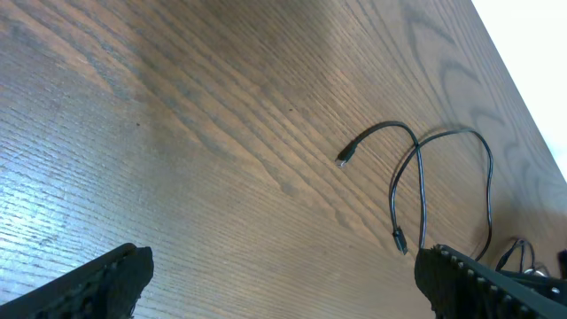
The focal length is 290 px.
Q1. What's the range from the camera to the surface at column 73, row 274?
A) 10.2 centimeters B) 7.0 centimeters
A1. B

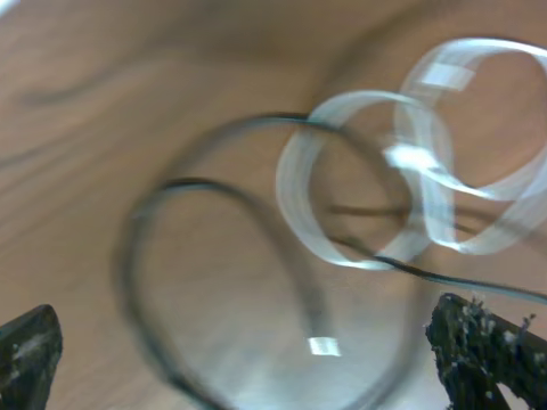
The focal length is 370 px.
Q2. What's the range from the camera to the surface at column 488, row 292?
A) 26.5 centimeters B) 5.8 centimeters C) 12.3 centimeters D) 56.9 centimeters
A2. A

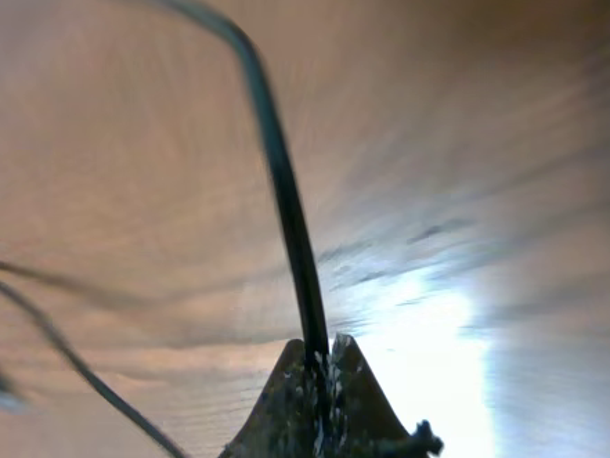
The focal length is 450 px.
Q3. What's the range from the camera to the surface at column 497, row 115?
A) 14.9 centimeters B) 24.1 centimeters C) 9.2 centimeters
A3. A

